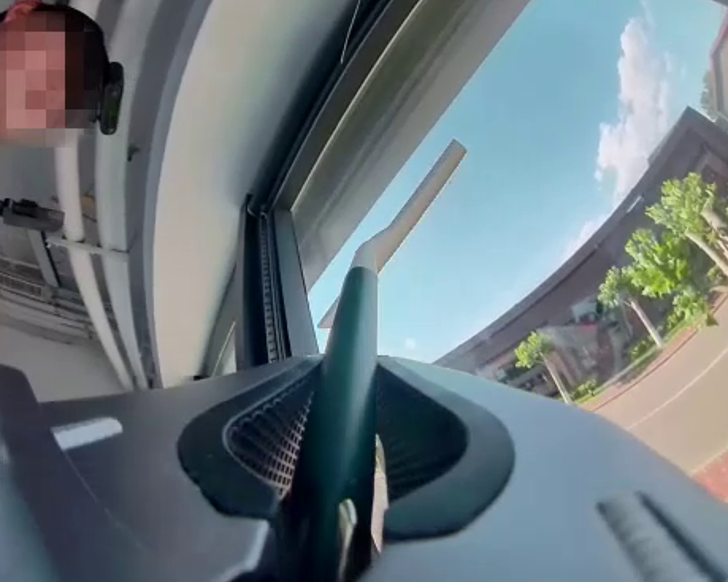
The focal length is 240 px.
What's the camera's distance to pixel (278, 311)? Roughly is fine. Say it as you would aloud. forty-one centimetres
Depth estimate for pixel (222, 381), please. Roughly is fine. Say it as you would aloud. eight centimetres
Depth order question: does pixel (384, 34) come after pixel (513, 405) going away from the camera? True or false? true
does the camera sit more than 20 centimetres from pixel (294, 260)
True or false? true
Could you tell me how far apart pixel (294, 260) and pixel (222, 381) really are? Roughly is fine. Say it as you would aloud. forty-three centimetres
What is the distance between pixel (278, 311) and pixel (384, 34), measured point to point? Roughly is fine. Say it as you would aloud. fifty-five centimetres
